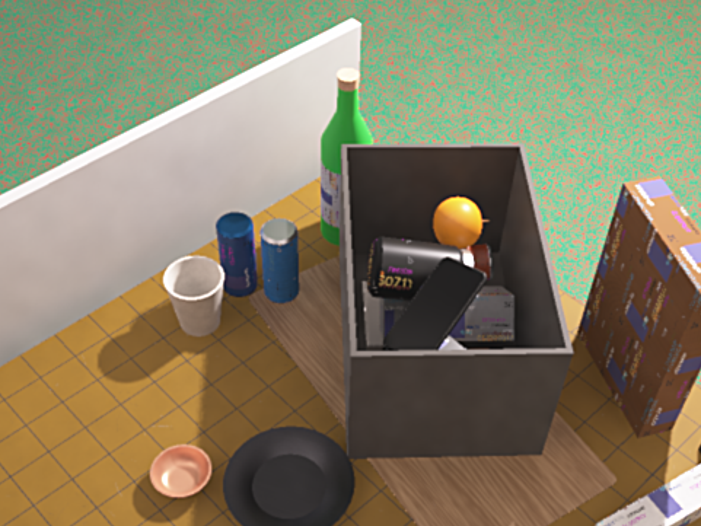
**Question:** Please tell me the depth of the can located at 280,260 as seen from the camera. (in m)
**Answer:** 1.40

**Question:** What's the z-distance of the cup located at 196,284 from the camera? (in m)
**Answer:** 1.43

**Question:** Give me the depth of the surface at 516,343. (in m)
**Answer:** 1.42

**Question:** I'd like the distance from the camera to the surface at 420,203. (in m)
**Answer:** 1.46

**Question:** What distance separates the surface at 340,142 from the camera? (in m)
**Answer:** 1.42

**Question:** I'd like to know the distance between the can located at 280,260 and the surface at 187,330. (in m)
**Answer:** 0.17

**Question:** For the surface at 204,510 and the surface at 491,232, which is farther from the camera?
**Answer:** surface at 491,232

